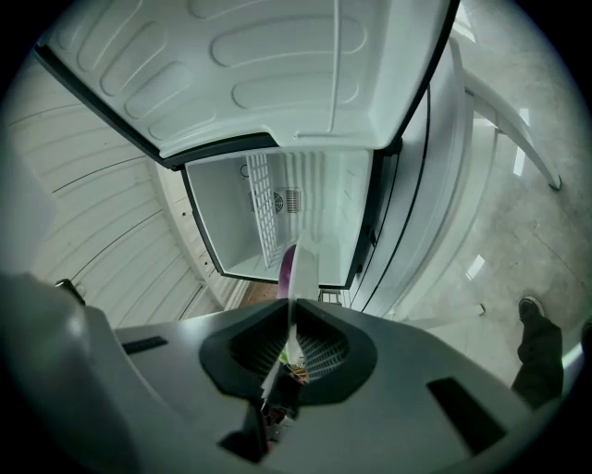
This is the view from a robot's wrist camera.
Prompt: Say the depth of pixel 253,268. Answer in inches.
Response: 19.0 inches

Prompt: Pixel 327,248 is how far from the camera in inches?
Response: 21.3 inches

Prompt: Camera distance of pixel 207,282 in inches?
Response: 88.2 inches

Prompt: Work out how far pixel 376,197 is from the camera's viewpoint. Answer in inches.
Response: 10.2 inches

